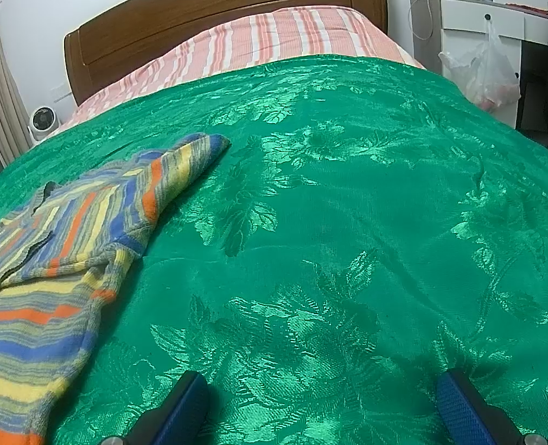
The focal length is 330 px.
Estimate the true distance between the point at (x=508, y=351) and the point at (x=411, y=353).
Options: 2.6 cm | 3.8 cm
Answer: 3.8 cm
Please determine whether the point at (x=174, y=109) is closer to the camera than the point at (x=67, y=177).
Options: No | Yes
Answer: No
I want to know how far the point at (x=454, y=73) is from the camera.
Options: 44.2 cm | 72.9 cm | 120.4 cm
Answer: 120.4 cm
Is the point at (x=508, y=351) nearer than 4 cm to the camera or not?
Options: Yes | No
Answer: No
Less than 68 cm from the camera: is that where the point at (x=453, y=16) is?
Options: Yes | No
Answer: No
